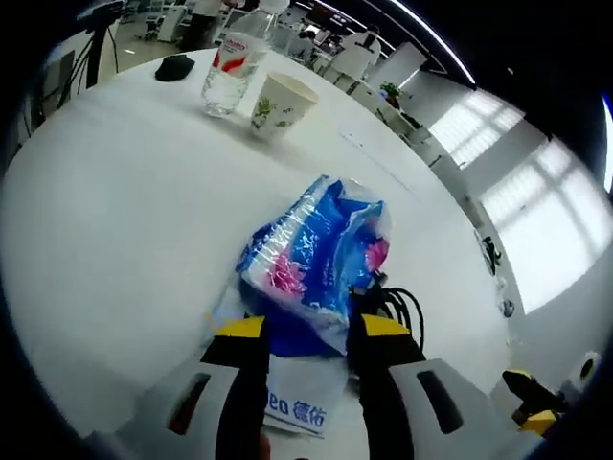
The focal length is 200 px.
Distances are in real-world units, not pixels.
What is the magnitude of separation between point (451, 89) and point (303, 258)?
238.65 inches

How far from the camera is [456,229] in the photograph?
2.185 feet

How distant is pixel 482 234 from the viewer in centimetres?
196.2

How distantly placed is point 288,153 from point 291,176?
0.150 feet

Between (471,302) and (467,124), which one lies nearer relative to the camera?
(471,302)

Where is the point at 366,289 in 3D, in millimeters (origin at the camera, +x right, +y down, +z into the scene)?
(49, 57, 178)

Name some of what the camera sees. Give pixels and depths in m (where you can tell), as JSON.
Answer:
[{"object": "red label", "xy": [229, 69], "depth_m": 0.161}, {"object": "coiled black cable", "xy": [400, 306]}, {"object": "printed paper cup", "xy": [279, 101], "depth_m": 0.192}]

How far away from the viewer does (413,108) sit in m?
4.425

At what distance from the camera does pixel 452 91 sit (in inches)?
131.23

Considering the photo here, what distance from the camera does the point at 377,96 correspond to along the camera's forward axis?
2534mm

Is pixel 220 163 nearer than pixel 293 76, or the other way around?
pixel 220 163

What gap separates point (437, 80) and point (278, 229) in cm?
691.5

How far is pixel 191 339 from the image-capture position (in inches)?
3.87

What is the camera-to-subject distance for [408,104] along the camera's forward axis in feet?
15.304

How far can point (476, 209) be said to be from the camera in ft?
6.569

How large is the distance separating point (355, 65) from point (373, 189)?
8.473 ft

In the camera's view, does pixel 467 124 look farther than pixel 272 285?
Yes

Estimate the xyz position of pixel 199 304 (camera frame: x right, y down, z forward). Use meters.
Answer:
(-0.077, 0.051, 0.115)
